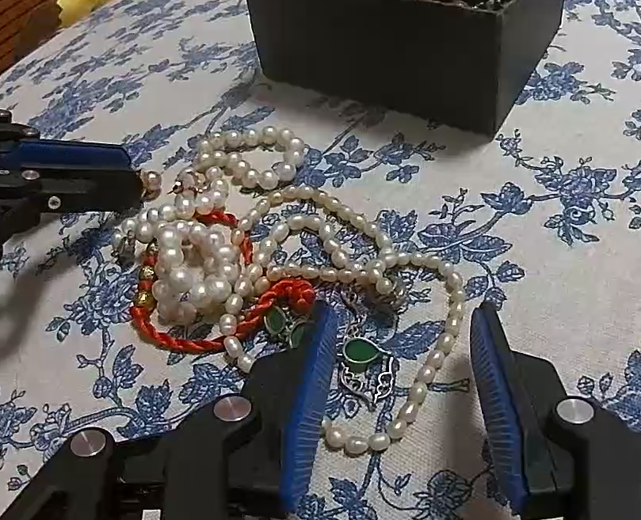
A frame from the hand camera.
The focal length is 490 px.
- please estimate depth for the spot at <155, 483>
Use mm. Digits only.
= 74
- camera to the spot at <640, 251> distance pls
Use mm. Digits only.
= 141
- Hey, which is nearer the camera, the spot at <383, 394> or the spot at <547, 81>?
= spot at <383, 394>
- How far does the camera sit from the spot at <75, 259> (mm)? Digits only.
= 186
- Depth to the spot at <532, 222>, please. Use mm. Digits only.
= 158
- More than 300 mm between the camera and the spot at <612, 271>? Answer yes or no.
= No.
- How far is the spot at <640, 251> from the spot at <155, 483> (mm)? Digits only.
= 157
